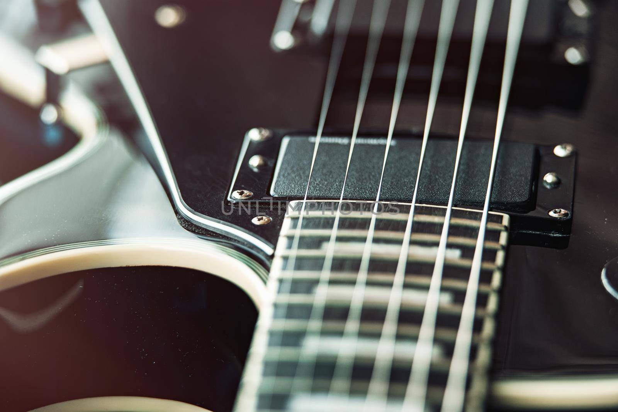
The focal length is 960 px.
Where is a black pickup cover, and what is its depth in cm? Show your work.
Location: (406, 170)
Opposite edges: (278, 166), (534, 176)
Apparent size = sqrt((534 - 278)**2 + (176 - 166)**2) = 256 px
Real size ~ 6.9 cm
Distance from the camera = focal length * real size / apparent size = 960 * 6.9 / 256 = 25.9 cm
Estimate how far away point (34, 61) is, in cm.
31.9
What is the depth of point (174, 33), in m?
0.326
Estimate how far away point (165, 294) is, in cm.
25.3
